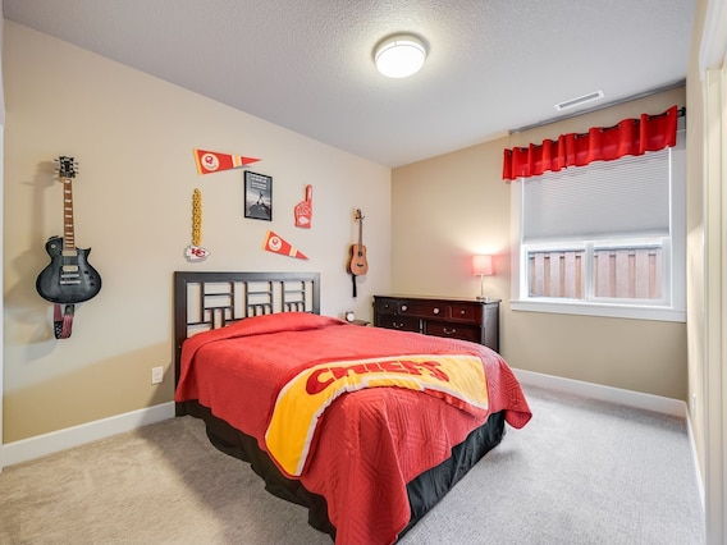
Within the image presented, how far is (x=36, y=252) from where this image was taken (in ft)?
6.48

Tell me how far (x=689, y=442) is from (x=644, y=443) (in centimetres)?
30

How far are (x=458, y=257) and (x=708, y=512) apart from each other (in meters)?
2.91

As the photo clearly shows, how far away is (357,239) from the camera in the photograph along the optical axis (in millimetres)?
4235

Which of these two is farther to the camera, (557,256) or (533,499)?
(557,256)

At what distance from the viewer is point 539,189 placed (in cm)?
353

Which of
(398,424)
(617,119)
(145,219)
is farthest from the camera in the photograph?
(617,119)

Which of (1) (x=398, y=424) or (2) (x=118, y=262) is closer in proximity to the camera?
(1) (x=398, y=424)

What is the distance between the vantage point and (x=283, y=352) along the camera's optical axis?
2032 mm

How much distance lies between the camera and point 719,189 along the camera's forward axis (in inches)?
58.6

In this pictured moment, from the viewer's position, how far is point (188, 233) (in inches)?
105

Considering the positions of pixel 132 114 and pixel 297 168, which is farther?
pixel 297 168

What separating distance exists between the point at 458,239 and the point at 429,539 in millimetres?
3186

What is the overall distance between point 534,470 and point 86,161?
3474mm

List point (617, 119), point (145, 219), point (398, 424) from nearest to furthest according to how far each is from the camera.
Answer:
1. point (398, 424)
2. point (145, 219)
3. point (617, 119)

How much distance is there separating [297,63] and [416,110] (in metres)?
1.19

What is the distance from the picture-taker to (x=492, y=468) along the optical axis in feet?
6.47

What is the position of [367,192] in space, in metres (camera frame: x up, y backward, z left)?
(1.06, -4.39, -0.04)

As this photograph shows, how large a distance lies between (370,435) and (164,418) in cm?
207

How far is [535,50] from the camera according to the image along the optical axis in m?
2.27

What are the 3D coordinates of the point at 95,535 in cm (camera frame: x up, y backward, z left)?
(-115, -139, 118)

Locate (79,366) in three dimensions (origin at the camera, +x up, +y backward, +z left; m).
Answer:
(-0.64, -2.14, 1.92)

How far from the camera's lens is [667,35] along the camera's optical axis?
2.17m
